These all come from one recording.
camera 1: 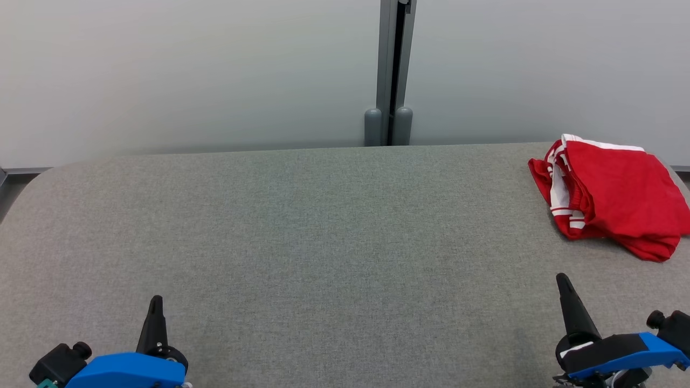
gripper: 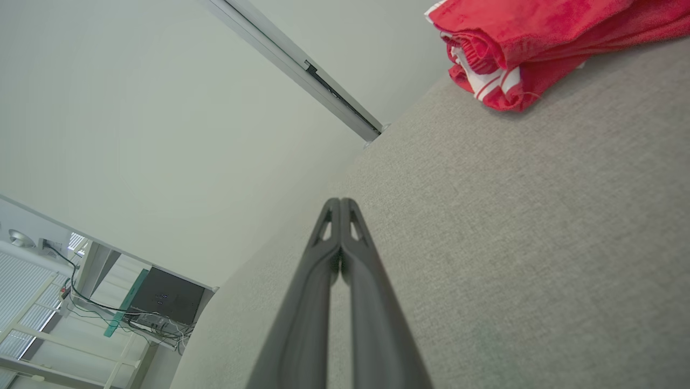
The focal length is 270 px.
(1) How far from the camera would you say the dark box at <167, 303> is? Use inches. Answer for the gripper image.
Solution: 77.3 inches
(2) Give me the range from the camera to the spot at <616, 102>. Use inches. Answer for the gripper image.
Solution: 6.5 inches
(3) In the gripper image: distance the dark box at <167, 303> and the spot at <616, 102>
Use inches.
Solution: 99.2 inches
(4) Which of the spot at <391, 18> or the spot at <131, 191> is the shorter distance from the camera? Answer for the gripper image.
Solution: The spot at <391, 18>
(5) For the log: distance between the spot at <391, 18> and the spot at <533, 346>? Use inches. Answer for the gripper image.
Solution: 24.7 inches
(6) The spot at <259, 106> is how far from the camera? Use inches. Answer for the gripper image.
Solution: 27.0 inches
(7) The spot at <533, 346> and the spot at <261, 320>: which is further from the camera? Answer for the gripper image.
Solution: The spot at <261, 320>
